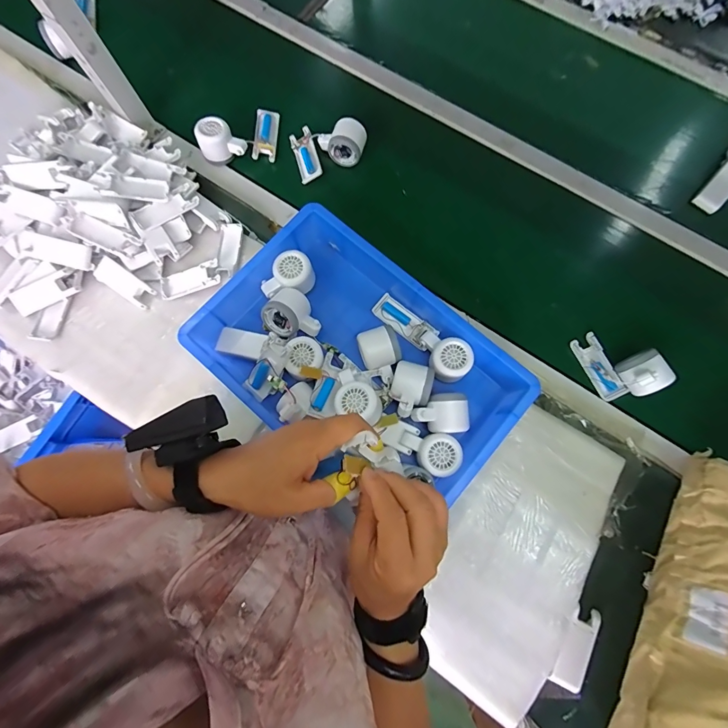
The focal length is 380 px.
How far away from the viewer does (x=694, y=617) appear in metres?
0.403

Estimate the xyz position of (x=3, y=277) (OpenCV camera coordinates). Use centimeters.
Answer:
(-57.9, -13.9, 60.6)

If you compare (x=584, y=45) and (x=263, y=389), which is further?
(x=584, y=45)

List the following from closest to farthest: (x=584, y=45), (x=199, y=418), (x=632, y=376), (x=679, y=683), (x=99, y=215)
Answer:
(x=199, y=418)
(x=679, y=683)
(x=632, y=376)
(x=99, y=215)
(x=584, y=45)

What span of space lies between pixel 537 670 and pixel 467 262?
2.344 ft

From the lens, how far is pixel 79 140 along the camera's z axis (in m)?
0.634

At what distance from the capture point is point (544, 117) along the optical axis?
2.400 ft

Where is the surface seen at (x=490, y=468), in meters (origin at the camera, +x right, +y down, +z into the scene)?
(0.187, 0.154, 0.556)

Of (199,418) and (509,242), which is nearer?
(199,418)

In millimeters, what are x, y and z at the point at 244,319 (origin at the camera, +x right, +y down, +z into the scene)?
(-192, -72, 608)

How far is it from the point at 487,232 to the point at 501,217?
38 millimetres

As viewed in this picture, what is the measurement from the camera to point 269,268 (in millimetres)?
566

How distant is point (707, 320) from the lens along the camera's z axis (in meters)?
0.659

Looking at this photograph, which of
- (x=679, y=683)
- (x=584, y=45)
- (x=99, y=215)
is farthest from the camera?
(x=584, y=45)

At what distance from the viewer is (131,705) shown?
0.587ft

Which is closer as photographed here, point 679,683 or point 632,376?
point 679,683

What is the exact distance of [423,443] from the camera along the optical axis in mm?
521

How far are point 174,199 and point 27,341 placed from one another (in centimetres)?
32.3

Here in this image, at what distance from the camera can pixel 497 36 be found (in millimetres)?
745

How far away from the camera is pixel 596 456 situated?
551 millimetres

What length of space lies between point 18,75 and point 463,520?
112.9 cm

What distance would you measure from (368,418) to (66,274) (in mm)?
540

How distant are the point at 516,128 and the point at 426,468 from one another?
2.270 ft
